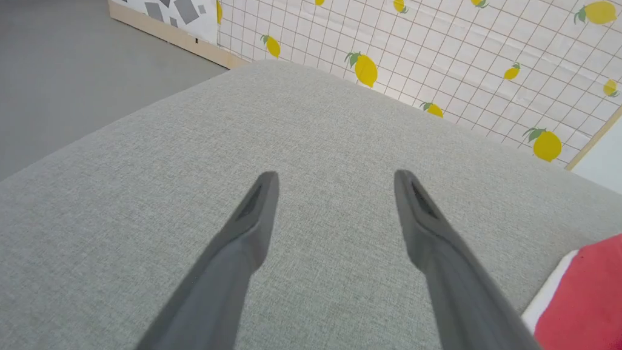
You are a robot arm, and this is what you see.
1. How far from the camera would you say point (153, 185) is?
Roughly 23 cm from the viewpoint.
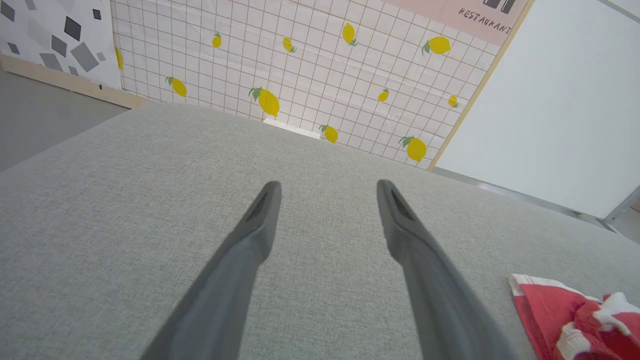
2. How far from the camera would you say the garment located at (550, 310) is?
Roughly 21 cm from the viewpoint.
